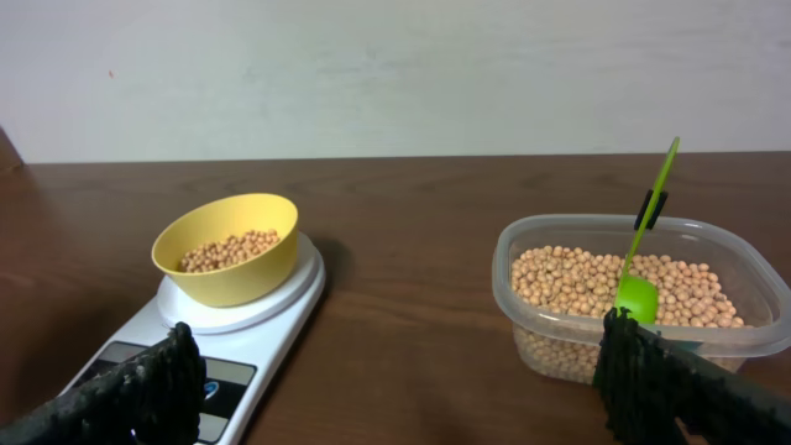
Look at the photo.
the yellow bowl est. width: 11.0 centimetres
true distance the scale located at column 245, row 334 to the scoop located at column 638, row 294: 27.7 centimetres
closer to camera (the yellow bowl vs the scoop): the scoop
